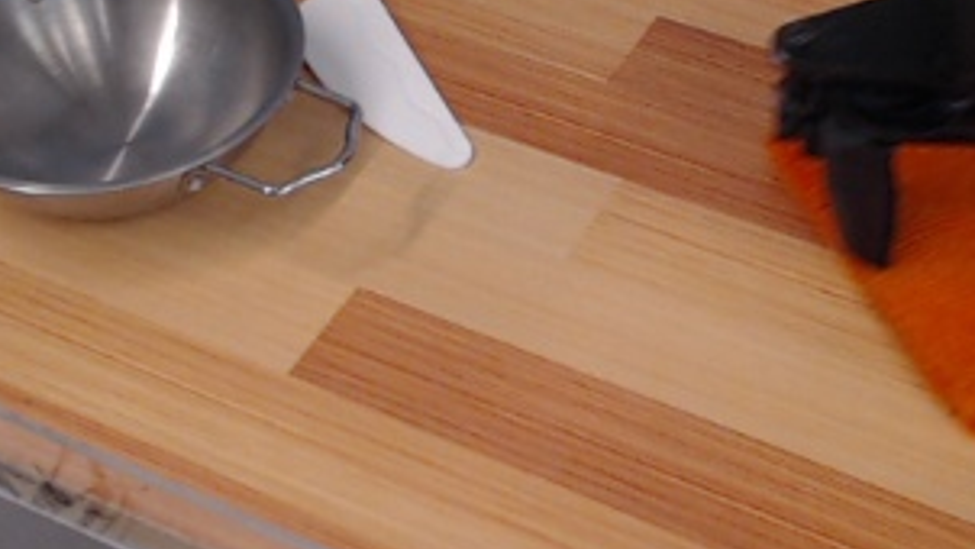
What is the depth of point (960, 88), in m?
0.416
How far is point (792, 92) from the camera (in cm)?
43.3
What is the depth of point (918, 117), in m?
0.433
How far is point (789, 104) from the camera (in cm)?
43.5
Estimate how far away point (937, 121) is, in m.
0.434
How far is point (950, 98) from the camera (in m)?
0.436
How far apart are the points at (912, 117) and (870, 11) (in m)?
0.026
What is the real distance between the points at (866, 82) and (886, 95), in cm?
0.6
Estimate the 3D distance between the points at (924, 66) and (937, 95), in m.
0.021
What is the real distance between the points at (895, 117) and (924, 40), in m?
0.020
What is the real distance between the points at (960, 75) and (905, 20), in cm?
2.0
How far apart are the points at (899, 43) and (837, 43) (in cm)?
1.3
